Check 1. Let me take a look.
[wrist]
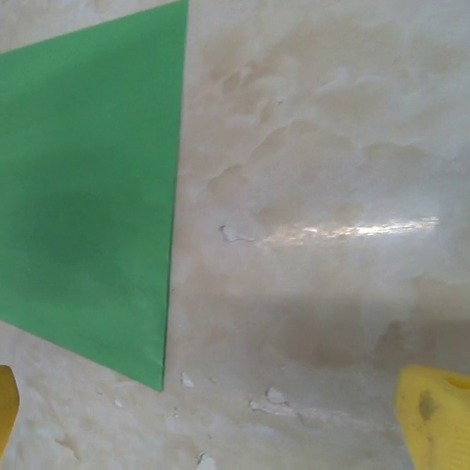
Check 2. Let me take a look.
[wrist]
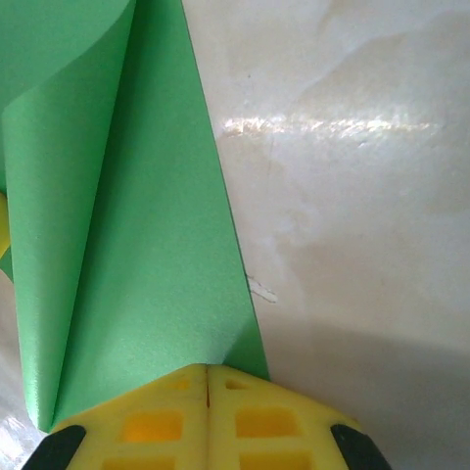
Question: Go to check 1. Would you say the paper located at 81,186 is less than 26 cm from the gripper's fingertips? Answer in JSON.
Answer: {"value": true}

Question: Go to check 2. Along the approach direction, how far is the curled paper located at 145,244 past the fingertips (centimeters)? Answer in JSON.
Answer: {"value_cm": 1.3}

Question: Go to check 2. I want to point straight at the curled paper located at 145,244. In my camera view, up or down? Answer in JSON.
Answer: {"value": "up"}

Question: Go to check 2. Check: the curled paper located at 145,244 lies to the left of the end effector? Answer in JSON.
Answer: {"value": true}

